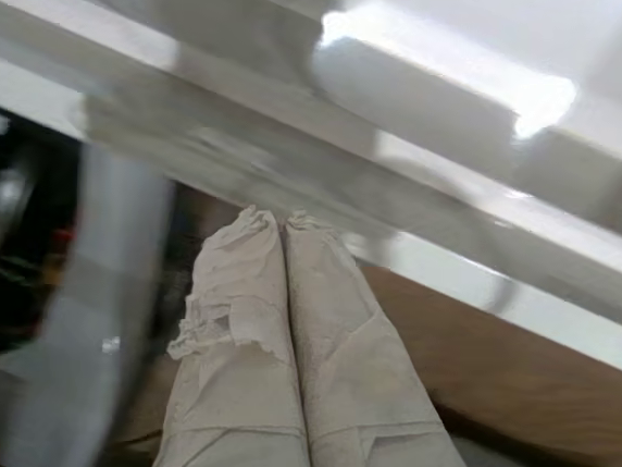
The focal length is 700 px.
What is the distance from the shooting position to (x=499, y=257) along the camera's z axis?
11.75 inches

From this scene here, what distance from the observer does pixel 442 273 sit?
287 mm

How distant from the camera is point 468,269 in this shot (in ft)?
0.940

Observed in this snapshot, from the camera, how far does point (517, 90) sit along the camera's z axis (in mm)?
419

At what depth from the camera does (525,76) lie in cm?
41.9

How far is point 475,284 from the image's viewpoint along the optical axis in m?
0.289

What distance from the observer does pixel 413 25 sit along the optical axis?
411mm

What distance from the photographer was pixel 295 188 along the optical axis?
0.940ft

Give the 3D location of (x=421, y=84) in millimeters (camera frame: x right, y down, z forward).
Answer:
(60, -83, 410)

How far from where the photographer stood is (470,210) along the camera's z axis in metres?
0.325
